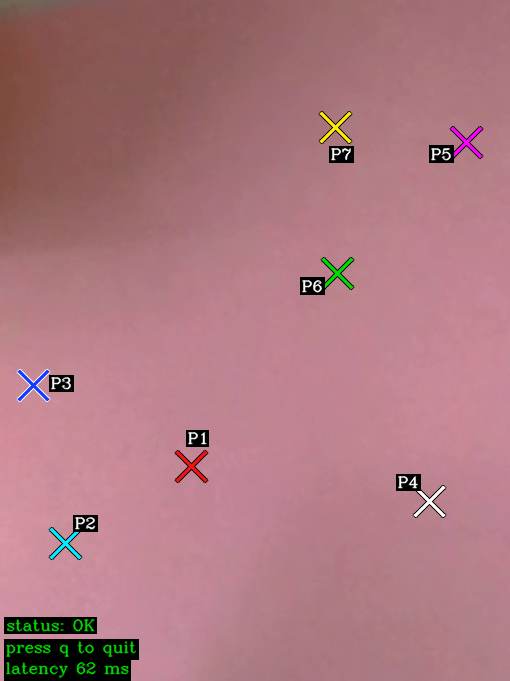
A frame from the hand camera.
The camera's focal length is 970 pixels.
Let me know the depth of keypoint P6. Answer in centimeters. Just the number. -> 8.0
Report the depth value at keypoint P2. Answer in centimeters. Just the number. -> 9.4
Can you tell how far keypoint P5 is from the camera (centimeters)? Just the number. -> 7.5
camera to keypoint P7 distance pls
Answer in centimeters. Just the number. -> 7.6
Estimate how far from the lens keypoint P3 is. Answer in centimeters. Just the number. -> 8.9
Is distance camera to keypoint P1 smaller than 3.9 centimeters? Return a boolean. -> False
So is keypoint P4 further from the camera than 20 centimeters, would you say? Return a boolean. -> False
